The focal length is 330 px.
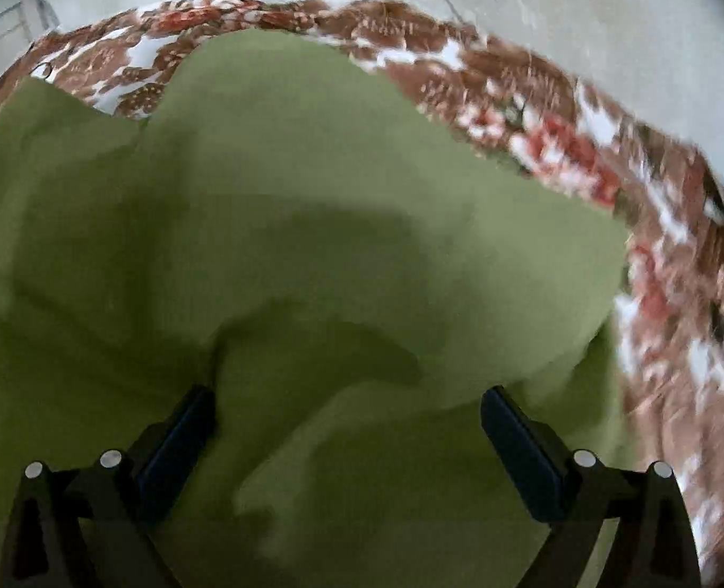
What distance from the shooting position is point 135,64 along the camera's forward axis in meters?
0.30

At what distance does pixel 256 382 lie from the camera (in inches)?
5.17

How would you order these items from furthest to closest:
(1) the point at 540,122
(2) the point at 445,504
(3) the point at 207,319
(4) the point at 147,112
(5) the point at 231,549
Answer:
(1) the point at 540,122
(4) the point at 147,112
(3) the point at 207,319
(2) the point at 445,504
(5) the point at 231,549

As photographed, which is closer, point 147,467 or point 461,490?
point 147,467

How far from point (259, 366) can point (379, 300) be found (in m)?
0.06

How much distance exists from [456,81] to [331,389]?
41.0cm

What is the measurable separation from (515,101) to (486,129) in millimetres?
95

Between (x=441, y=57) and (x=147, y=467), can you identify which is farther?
(x=441, y=57)

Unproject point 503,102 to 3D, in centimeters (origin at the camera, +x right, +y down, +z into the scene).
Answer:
(18.9, -25.4, 35.0)

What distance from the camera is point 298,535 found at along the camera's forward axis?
0.10m

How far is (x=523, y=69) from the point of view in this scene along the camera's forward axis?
1.203 ft

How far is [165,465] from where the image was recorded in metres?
0.07

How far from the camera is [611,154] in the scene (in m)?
0.37

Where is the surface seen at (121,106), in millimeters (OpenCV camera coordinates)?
(-271, -217, 248)

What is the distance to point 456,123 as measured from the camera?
1.070 ft

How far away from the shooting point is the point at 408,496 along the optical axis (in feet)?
0.39

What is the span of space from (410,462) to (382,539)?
0.121 feet

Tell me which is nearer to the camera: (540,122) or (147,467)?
(147,467)

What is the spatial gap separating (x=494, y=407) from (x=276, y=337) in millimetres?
96

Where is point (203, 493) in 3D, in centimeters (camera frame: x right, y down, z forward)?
(-6.6, 8.4, 10.6)

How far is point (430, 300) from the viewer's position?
14.9cm

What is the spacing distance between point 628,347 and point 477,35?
483mm

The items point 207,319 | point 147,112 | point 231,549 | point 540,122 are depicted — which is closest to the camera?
point 231,549
